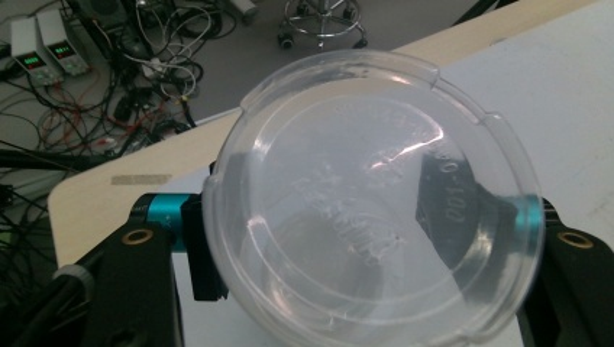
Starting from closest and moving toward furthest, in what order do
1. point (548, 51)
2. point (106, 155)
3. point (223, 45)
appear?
1. point (548, 51)
2. point (106, 155)
3. point (223, 45)

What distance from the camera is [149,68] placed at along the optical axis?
1241mm

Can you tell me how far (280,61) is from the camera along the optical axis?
131.3 centimetres

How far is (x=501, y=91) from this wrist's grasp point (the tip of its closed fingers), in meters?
0.401

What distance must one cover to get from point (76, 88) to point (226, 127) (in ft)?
3.927

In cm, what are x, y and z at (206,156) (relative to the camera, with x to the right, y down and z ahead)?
(-11.8, -1.8, 37.2)

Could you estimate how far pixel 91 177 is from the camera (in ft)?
1.166

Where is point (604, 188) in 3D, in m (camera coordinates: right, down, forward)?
(0.328, 0.018, 0.342)

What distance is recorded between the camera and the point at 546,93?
1.342ft

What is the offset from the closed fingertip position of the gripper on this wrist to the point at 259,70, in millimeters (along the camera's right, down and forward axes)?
(-199, -427, 1175)

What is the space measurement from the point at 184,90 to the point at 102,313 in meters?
1.303

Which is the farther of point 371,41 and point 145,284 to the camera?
point 371,41

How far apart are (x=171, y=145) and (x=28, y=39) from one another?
1229mm

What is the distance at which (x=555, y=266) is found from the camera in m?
0.061

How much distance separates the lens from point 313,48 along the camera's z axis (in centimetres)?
135.0

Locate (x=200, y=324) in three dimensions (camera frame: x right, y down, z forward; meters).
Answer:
(-0.091, 0.132, 0.270)

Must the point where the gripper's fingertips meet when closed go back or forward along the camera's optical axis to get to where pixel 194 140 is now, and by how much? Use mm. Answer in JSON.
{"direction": "forward", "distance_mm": 271}

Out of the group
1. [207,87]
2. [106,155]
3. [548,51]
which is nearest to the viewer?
[548,51]

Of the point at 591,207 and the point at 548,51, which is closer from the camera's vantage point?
the point at 591,207

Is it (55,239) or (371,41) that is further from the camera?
(371,41)

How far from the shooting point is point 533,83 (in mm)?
417

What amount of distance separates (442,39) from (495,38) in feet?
0.279

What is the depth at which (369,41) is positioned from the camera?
4.304 ft

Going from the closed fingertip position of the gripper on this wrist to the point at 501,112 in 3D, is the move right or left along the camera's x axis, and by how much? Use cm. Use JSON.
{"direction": "right", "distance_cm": 23.6}

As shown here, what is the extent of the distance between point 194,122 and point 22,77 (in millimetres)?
759

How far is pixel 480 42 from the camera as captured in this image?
0.478 meters

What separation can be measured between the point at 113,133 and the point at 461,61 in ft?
3.787
